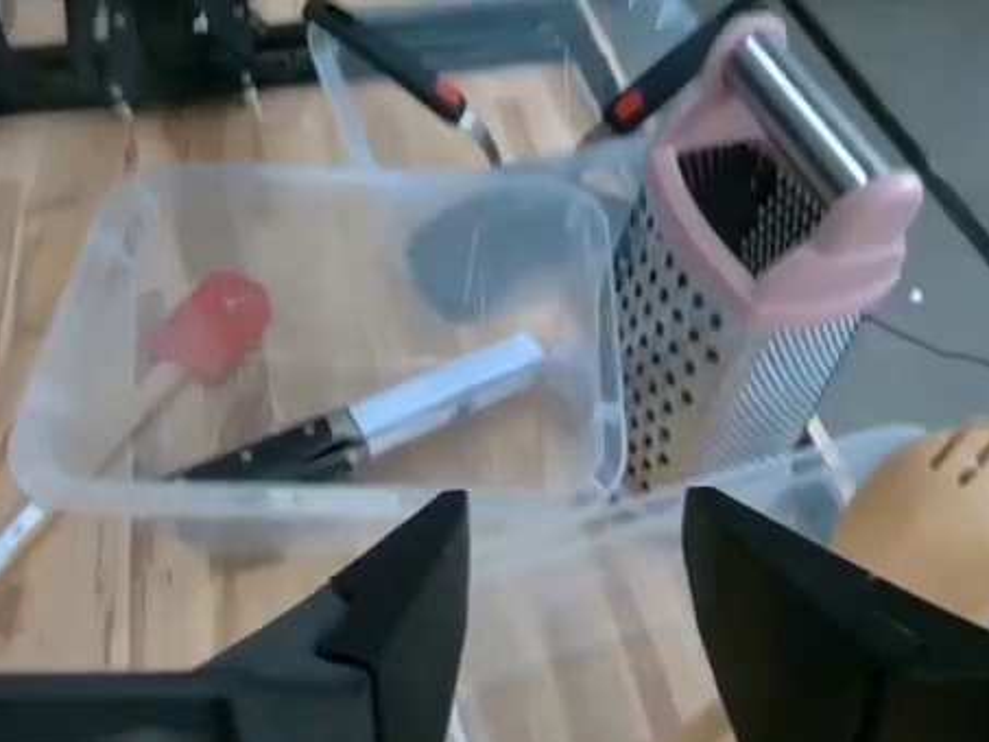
Prompt: In the wrist camera image, what side-to-side and up-down translation aligns the tool tip with the black handle at [363, 40] in cm?
Response: Left by 11.2 cm, then up by 11.0 cm

Prompt: need to line up on the wooden spatula at [935, 522], how much each way
Use cm.
Response: Right by 16.0 cm, then down by 9.5 cm

Prompt: How far in front of the tool tip does the wooden spatula at [935, 522] sit along the gripper's pointing direction, ignoring sideways offset in cm?
Response: Approx. 15.3 cm

Prompt: Along the approach direction, how far is the black handle at [363, 40] past the fingertips in cm?
Response: Approx. 41.1 cm

